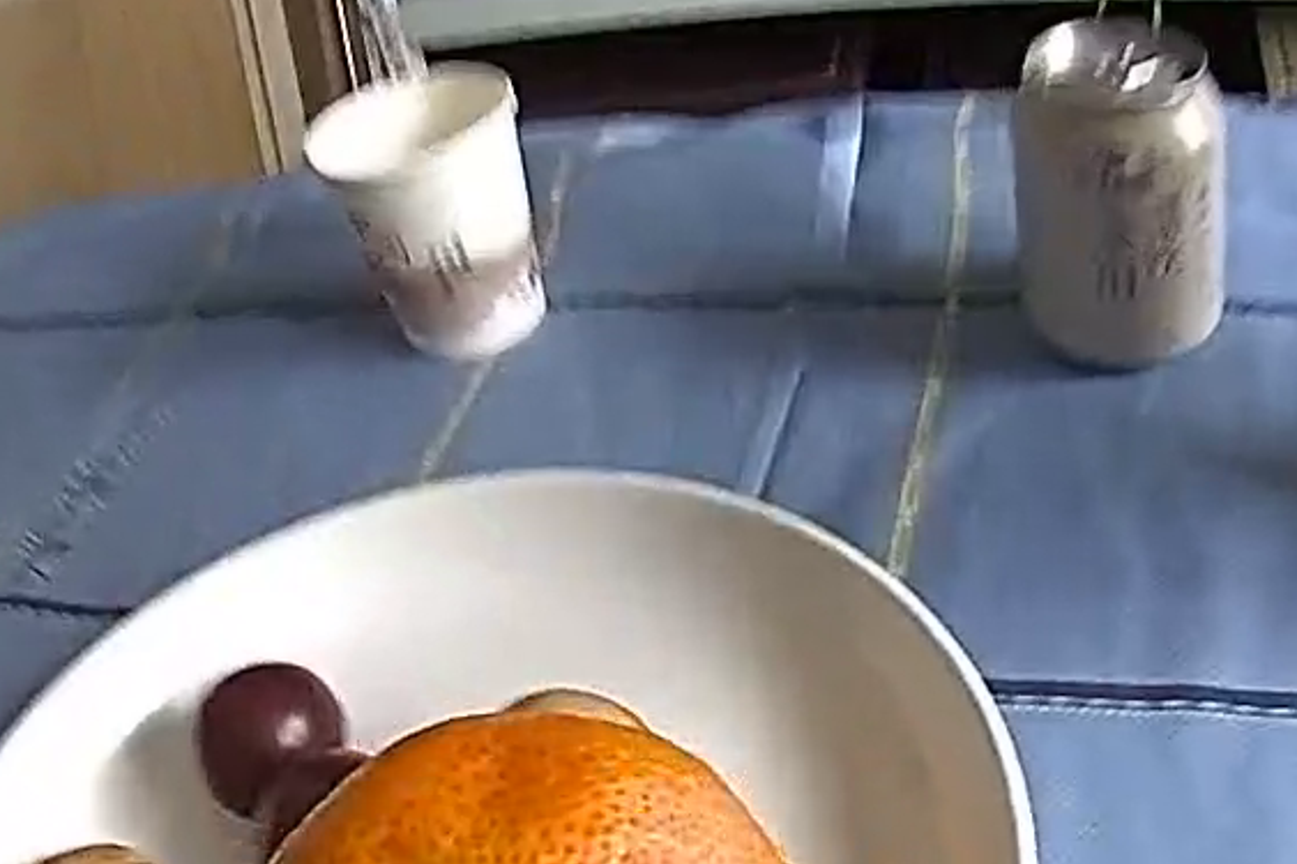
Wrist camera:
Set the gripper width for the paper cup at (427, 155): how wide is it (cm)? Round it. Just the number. 6
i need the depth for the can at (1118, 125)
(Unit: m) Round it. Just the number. 0.35
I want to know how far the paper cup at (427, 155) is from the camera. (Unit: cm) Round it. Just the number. 44
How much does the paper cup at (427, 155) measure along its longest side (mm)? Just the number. 103
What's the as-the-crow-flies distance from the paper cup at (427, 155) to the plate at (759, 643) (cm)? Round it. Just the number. 20
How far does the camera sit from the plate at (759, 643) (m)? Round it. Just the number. 0.34
